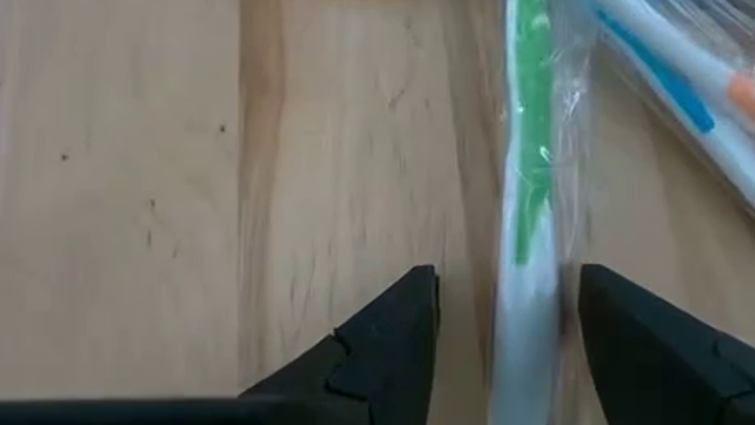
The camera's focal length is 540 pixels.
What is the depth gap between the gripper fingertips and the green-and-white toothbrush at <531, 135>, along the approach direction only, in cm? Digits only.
0.8
